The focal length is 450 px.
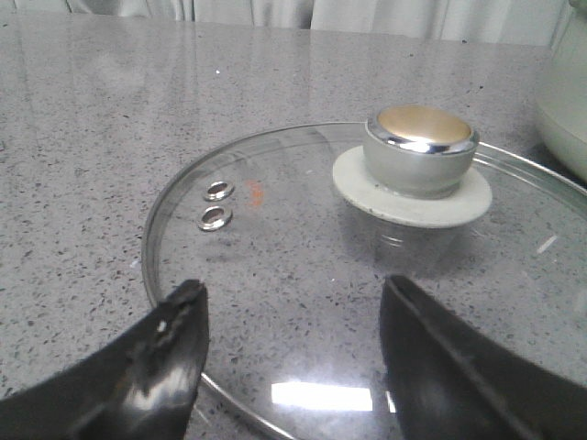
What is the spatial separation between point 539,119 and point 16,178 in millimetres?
320

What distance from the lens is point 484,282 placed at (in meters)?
0.207

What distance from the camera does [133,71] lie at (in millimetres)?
423

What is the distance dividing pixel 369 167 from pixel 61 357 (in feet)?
0.457

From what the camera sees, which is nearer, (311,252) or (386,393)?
(386,393)

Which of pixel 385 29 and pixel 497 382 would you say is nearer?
pixel 497 382

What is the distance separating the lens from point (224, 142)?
0.312 metres

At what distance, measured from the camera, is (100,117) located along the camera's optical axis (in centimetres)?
33.1

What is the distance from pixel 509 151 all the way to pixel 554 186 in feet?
0.113

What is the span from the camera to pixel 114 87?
385 millimetres

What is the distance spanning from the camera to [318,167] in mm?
290

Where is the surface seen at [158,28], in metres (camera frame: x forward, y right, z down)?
(0.566, -0.169, -0.215)

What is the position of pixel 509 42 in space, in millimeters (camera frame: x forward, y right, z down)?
(622, 294, -217)

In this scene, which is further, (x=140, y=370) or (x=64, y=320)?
(x=64, y=320)

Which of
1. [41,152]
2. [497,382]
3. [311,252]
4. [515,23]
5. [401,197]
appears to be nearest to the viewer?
[497,382]

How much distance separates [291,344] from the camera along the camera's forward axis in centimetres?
17.0

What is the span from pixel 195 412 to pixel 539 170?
0.827 ft

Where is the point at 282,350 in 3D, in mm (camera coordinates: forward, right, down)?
(168, -4, 55)

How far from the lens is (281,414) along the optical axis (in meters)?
0.147

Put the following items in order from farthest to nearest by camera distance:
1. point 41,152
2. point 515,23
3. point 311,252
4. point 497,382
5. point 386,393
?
point 515,23 > point 41,152 > point 311,252 > point 386,393 > point 497,382

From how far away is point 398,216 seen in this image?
186 mm

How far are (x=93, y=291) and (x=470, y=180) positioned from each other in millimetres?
171

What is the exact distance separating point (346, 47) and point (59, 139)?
1.203 ft
